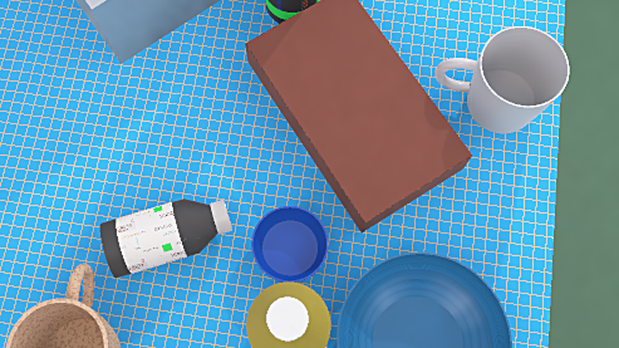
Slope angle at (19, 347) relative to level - 87 deg
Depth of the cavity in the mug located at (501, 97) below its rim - 9 cm
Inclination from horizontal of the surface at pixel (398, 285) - 36 deg
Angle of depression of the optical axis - 74 deg
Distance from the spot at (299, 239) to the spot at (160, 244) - 13 cm
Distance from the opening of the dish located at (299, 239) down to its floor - 2 cm
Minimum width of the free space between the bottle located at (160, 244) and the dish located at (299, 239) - 2 cm
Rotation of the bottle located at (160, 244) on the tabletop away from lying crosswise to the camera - 17 deg
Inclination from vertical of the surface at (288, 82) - 90 deg
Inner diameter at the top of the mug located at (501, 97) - 8 cm
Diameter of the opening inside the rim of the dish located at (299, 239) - 7 cm
